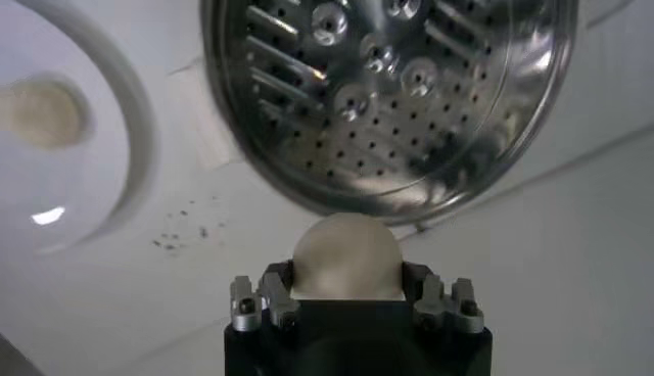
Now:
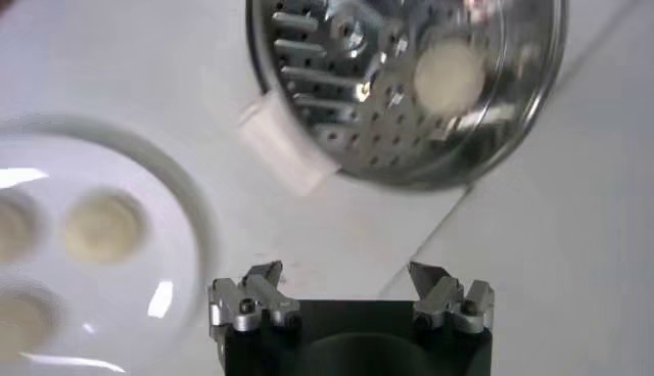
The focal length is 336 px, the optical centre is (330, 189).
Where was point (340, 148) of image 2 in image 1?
[279, 138]
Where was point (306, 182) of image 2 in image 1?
[213, 156]
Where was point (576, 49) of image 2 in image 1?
[591, 140]
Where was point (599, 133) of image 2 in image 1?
[576, 230]
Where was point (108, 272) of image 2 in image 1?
[38, 158]
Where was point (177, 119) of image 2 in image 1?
[155, 41]
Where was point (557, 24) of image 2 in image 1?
[537, 108]
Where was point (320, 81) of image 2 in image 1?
[282, 64]
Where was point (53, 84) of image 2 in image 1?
out of view
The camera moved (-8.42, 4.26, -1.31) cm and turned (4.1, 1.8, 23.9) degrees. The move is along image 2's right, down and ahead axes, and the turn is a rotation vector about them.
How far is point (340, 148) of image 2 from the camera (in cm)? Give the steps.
In image 1: (279, 138)
Lens distortion: small
Without the rotation = (279, 138) rotated by (-4.1, -1.8, -23.9) degrees = (257, 189)
Shift in x = 257 − 340 = -83 px
Pixels from centre = 257 − 330 = -73 px
Depth = (focal length × move right − pixels from centre × move ahead) ÷ shift = (336 × (-8.42) − (-73) × (-1.31)) ÷ (-83) = (-2829.12 − 95.63) ÷ (-83) = -2924.75 ÷ (-83) = 35.2 cm
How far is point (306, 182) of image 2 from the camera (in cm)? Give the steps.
In image 1: (213, 156)
Lens distortion: small
Without the rotation = (213, 156) rotated by (-4.1, -1.8, -23.9) degrees = (203, 232)
Shift in x = 203 − 306 = -103 px
Pixels from centre = 203 − 330 = -127 px
Depth = (focal length × move right − pixels from centre × move ahead) ÷ shift = (336 × (-8.42) − (-127) × (-1.31)) ÷ (-103) = (-2829.12 − 166.37) ÷ (-103) = -2995.49 ÷ (-103) = 29.1 cm
